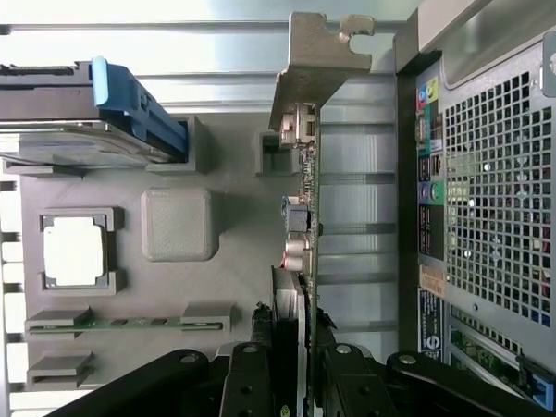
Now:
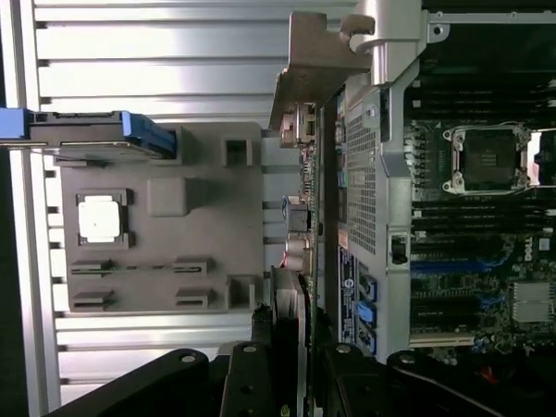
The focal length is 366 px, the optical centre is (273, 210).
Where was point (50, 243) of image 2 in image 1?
[5, 284]
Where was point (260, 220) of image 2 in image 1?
hidden
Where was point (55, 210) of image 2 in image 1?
[14, 237]
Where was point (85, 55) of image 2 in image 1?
[59, 19]
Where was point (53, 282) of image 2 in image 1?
[7, 340]
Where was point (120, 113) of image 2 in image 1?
[90, 64]
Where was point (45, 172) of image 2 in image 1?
[0, 183]
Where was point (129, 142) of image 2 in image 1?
[107, 123]
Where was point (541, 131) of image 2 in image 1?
out of view
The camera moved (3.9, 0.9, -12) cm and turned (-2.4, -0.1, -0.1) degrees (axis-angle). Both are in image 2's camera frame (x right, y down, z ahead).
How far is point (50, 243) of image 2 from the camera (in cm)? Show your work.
Same point in image 1: (5, 284)
Lens distortion: small
Corrected for the turn = (5, 284) rotated by (2.4, 0.1, 0.1) degrees = (8, 268)
Parallax in x = 8 - 50 = -42 px
Pixels from centre = 8 - 273 = -265 px
Depth = (focal length · move right - pixels from centre · move ahead) / parallax = (366 · 3.9 - (-265) · (-12)) / (-42) = (1427.4 - 3180) / (-42) = -1752.6 / (-42) = 41.7 cm
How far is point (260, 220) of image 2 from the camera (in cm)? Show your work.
Same point in image 1: hidden, so can't triangulate
Estimated depth ≈ 40.6 cm
